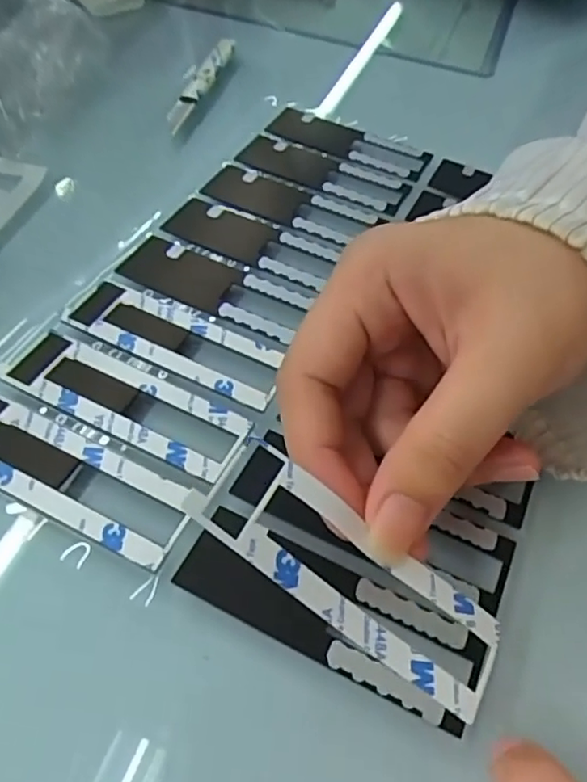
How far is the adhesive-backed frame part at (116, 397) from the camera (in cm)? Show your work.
Opposite edges: (28, 353), (232, 453)
Actual size ≈ 7.8 cm
Apparent size = sqrt((232 - 28)^2 + (453 - 353)^2) = 227 px
Focal length ≈ 610 px
Distance = focal length * actual size / apparent size = 610 * 7.8 / 227 = 21.0 cm
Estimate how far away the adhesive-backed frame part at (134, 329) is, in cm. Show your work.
Opposite edges: (86, 298), (273, 392)
Actual size ≈ 7.9 cm
Apparent size = sqrt((273 - 86)^2 + (392 - 298)^2) = 209 px
Distance = focal length * actual size / apparent size = 610 * 7.9 / 209 = 23.1 cm
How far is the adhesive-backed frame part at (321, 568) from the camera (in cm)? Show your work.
Opposite edges: (186, 498), (491, 669)
Actual size ≈ 8.8 cm
Apparent size = sqrt((491 - 186)^2 + (669 - 498)^2) = 350 px
Distance = focal length * actual size / apparent size = 610 * 8.8 / 350 = 15.3 cm
